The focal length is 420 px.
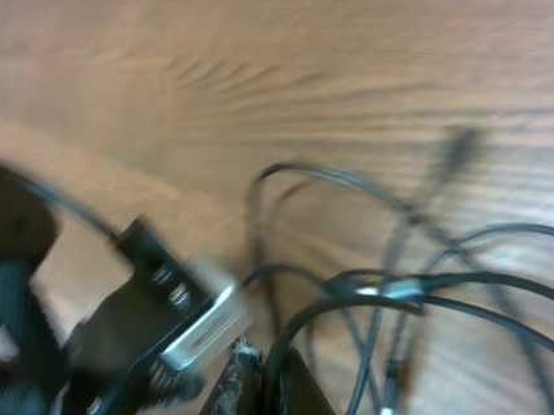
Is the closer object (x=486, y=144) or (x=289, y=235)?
(x=486, y=144)

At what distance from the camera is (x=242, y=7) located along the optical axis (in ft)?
1.244

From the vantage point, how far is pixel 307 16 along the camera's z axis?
33.3 centimetres

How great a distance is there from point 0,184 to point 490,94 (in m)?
0.249

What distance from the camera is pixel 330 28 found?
0.319 metres

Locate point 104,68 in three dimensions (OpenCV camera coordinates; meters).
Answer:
(-0.205, -0.165, 0.496)

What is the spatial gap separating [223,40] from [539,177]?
0.937ft

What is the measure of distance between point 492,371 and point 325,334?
0.101m

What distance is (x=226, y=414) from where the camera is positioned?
0.063 m

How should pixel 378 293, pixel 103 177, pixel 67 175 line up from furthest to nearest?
pixel 67 175 > pixel 103 177 > pixel 378 293

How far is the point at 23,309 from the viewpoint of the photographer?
12.2 centimetres

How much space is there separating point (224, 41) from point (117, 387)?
312mm

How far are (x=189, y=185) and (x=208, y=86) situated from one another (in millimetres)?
93

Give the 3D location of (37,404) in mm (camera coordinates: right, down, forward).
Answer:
(-89, 73, 152)

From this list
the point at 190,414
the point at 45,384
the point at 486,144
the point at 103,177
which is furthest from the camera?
the point at 103,177

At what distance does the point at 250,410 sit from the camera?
65 mm

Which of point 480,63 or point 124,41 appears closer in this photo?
point 480,63

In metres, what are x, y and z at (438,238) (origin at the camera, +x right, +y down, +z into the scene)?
(0.096, 0.018, 0.247)

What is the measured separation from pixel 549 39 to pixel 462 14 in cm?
5.4

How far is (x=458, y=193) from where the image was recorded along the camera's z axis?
0.246 metres

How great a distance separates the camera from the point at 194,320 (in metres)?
0.174

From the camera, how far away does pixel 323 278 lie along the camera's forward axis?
28.6cm

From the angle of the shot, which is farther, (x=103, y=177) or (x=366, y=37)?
(x=103, y=177)
